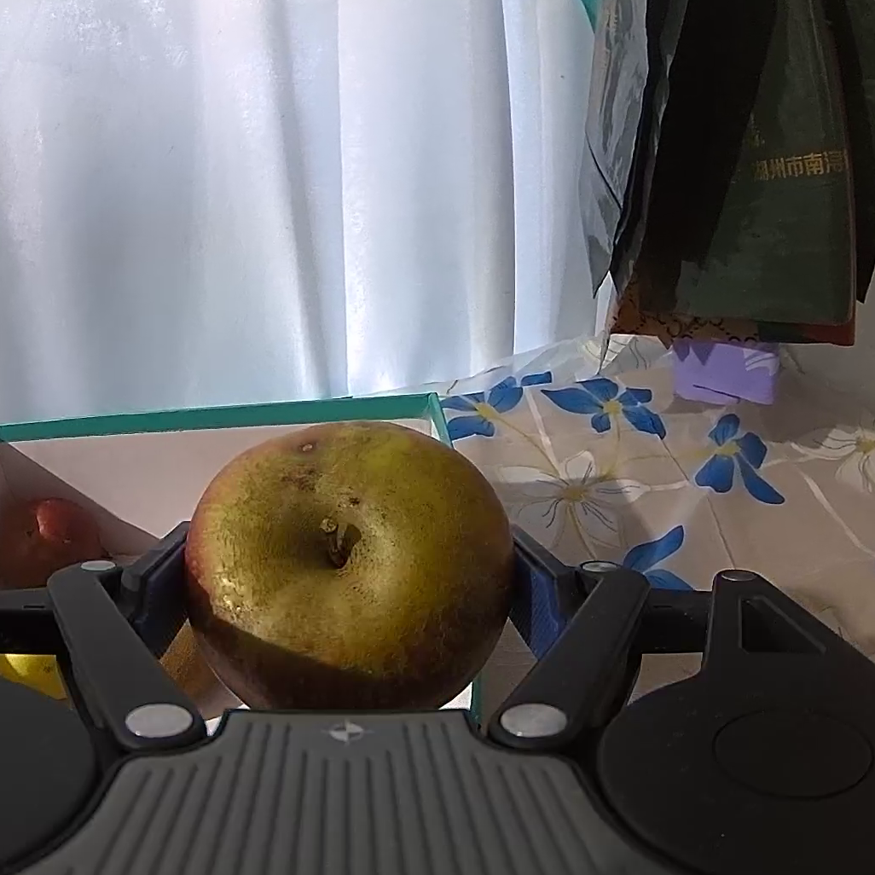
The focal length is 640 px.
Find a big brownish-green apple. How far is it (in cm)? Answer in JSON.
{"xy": [350, 556], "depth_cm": 10.2}
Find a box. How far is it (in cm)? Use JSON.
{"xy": [142, 472], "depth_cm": 37.0}
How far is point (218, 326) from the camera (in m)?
0.53
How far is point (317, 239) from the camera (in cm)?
51.0
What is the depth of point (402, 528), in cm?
10.3
